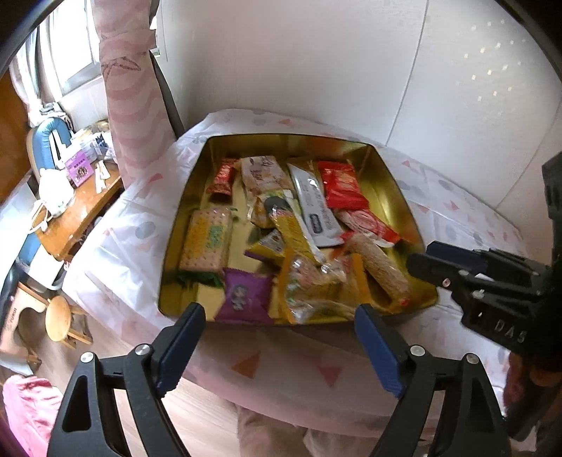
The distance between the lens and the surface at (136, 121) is 32 centimetres.
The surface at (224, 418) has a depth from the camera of 69 centimetres.
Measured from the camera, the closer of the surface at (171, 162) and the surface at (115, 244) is the surface at (115, 244).
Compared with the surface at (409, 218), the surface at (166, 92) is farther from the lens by 17 centimetres.
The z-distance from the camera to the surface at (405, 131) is 38 centimetres.
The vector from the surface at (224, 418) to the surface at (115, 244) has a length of 88 centimetres.
